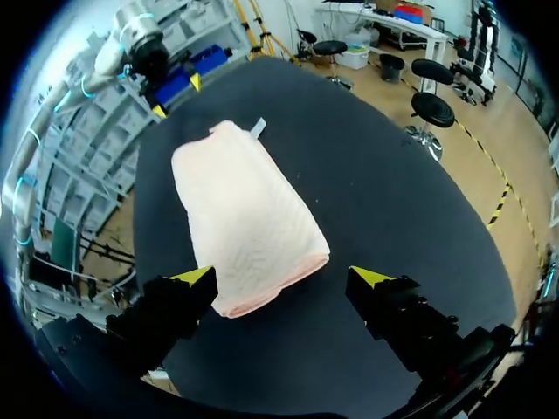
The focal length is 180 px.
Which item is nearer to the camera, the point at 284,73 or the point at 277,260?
the point at 277,260

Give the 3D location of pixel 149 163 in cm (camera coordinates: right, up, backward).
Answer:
(-47.3, 15.5, -51.0)

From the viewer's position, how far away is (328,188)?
282 millimetres

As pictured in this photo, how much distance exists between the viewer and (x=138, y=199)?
1.504 feet

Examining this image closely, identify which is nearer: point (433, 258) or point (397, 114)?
point (433, 258)

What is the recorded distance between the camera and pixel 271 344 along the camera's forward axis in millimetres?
213

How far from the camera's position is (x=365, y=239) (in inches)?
9.30

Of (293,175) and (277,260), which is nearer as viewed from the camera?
(277,260)

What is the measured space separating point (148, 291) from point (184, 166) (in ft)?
1.101

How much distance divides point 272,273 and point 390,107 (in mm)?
1568

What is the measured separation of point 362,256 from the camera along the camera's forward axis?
22.9 centimetres

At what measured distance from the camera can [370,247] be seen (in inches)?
9.05

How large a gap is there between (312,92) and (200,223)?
15.30 inches

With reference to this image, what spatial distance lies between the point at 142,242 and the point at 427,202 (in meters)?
0.628

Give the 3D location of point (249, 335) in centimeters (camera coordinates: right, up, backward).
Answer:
(-5.2, -19.4, -22.6)

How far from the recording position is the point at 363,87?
131.5 cm

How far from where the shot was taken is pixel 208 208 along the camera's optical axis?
0.308 meters
